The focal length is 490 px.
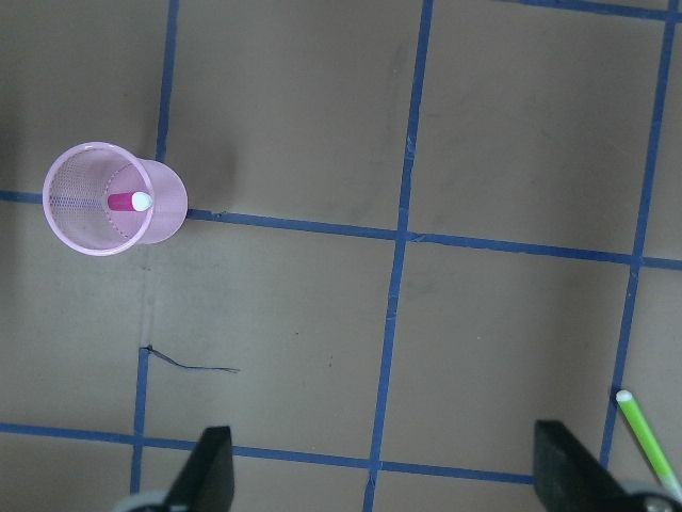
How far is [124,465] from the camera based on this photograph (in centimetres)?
51.2

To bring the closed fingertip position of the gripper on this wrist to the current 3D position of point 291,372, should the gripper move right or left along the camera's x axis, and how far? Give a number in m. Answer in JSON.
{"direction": "left", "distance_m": 0.068}

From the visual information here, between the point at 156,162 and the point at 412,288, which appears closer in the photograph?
the point at 156,162

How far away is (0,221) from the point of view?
19.32 inches

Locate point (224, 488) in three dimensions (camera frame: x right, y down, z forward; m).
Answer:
(-0.034, 0.065, 0.136)

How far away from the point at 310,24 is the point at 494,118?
0.203 metres

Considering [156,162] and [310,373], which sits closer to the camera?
[156,162]

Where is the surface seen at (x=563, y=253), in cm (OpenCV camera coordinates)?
(21.8, 0.1, 49.8)

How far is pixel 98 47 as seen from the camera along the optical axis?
18.82 inches

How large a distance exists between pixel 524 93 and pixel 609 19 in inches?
4.26

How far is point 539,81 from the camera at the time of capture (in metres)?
0.484

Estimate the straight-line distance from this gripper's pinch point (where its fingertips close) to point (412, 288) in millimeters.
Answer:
345

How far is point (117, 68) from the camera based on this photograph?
0.480 meters

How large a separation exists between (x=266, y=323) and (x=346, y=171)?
0.174m

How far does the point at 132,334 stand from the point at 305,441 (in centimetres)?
20.8

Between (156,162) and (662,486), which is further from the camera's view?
(662,486)

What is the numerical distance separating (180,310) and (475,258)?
0.303 meters

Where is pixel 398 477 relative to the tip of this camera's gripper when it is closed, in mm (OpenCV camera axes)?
(42, 175, 356)

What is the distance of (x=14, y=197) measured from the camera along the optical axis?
19.26 inches

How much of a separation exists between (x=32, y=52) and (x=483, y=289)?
503mm

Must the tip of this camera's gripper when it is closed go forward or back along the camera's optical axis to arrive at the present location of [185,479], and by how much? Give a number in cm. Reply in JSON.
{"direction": "back", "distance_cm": 4.4}

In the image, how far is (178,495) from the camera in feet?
0.361

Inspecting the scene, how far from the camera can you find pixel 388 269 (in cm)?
49.8

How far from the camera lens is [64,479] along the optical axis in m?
0.514

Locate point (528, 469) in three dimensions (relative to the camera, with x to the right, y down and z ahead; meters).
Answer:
(0.190, 0.228, 0.516)
